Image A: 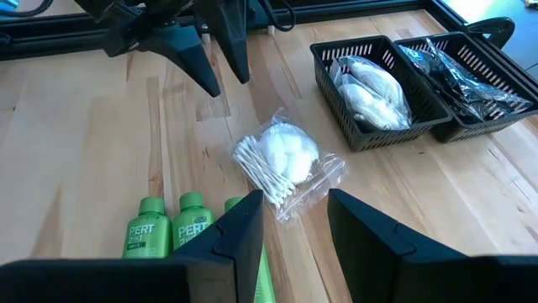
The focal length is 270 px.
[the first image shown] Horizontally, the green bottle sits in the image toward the left.
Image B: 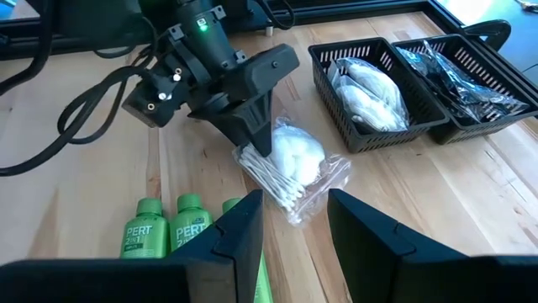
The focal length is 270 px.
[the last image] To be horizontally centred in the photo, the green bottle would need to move right.
